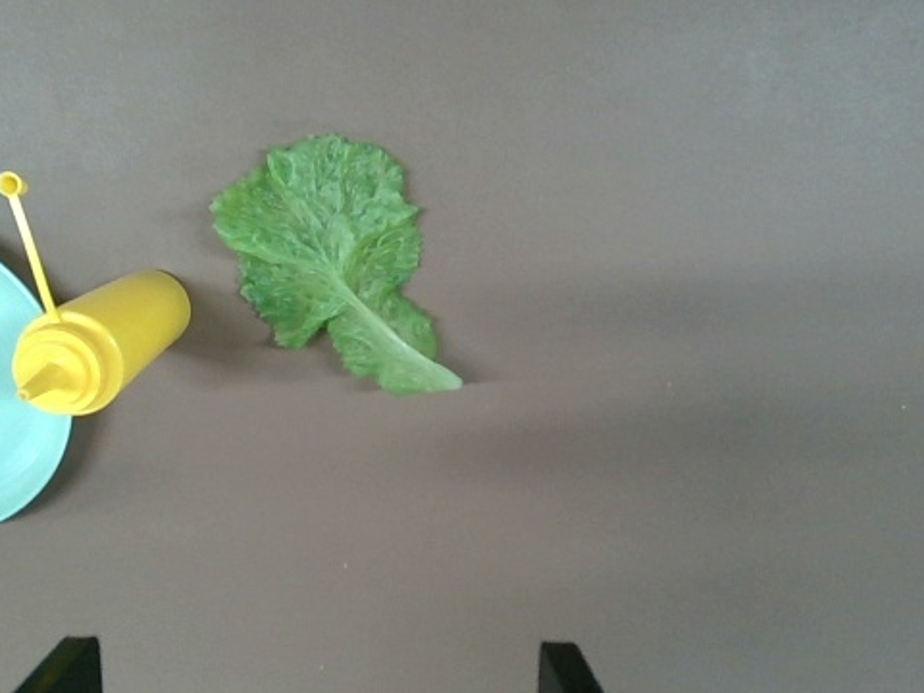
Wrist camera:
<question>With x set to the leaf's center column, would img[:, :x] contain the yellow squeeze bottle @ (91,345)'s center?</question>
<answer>Yes</answer>
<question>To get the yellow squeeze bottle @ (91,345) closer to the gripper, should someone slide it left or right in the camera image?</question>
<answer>Right</answer>
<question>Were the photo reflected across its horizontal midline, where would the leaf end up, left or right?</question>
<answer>Left</answer>
